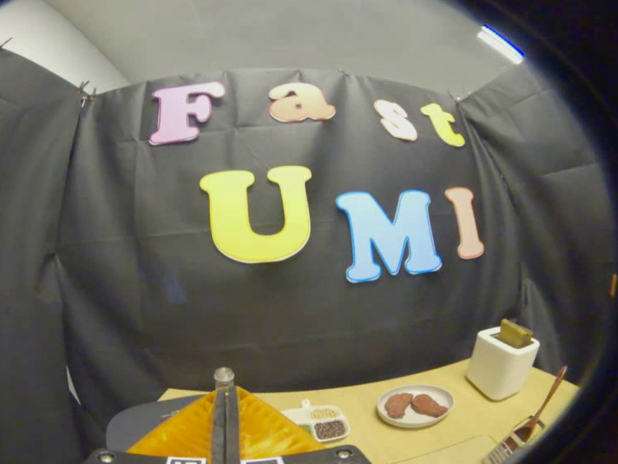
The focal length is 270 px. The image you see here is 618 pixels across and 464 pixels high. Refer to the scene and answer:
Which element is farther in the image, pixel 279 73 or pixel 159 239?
pixel 279 73

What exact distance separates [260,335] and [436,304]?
0.65m

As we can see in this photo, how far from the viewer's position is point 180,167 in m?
0.80

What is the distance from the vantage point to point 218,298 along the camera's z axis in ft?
2.35

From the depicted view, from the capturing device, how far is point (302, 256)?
0.80m

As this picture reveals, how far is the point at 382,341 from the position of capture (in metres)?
0.80

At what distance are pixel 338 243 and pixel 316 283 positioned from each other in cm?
15.8

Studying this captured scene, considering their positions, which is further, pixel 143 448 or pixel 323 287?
pixel 323 287

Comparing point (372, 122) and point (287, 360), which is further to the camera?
point (372, 122)

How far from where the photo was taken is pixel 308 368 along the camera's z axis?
0.74 meters

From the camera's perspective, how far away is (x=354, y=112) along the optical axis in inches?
39.12

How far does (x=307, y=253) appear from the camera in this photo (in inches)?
31.84

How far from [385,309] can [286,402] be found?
1.482 ft

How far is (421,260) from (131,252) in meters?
0.99

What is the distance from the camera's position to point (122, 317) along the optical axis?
2.076 ft

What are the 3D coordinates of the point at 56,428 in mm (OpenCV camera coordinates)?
(-726, 715, 290)

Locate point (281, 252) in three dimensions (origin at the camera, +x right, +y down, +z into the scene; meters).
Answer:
(-0.082, 0.069, 0.788)
